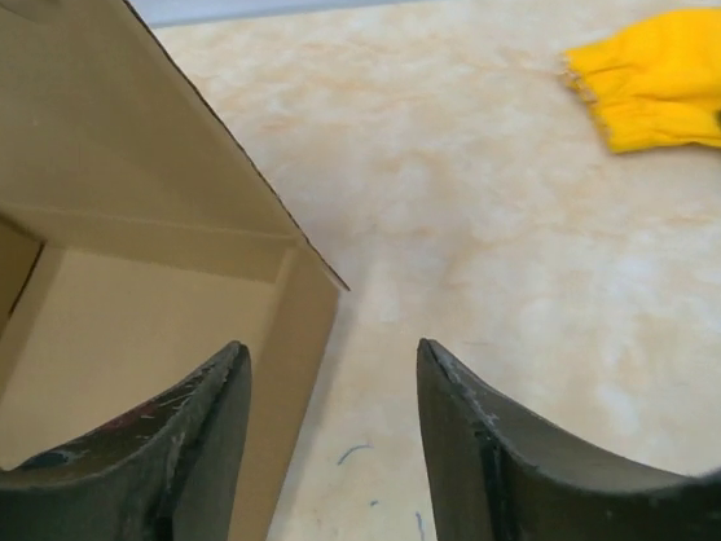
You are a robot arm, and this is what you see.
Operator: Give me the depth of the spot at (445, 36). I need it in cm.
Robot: About 40.7cm from the camera.
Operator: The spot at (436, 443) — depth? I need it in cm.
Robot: The depth is 12.7cm.
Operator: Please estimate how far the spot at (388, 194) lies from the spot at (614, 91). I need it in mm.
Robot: Roughly 142mm.
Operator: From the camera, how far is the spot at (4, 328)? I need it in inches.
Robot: It's about 16.0in away.
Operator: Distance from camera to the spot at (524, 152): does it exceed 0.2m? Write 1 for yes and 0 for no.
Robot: 1
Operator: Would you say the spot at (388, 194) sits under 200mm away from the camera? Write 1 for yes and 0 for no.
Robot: 0
